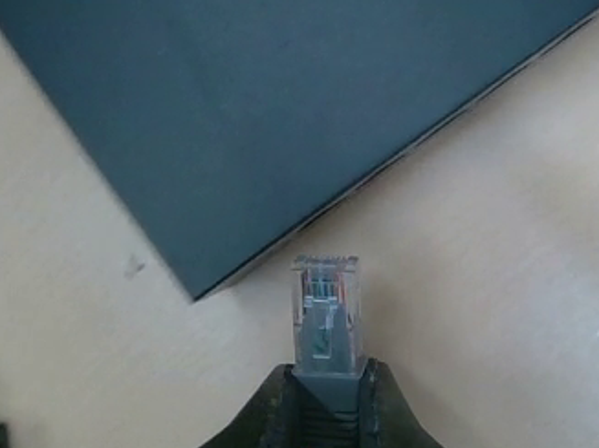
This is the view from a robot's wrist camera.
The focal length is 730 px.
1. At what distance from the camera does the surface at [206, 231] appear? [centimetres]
Roughly 14.1 cm.
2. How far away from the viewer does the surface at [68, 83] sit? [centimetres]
I'd estimate 14.4 cm.
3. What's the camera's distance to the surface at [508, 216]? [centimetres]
It's 15.0 cm away.
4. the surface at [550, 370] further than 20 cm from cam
no
